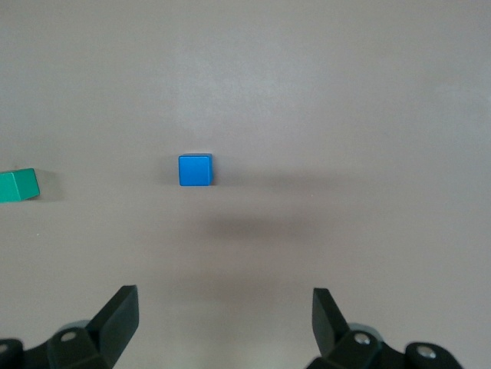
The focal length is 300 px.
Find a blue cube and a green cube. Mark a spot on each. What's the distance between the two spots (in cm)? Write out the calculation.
Blue cube: pixel (196, 170), depth: about 48.6 cm
Green cube: pixel (18, 184), depth: about 49.3 cm
Offset in the image plane: about 30.3 cm
Depth offset = 49.3 - 48.6 = 0.7 cm
Distance = sqrt(offset in the image plane^2 + depth offset^2) = sqrt(30.3^2 + 0.7^2) = 30.3 cm
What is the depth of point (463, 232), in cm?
56.1
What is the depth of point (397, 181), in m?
0.540
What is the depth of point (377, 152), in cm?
52.9
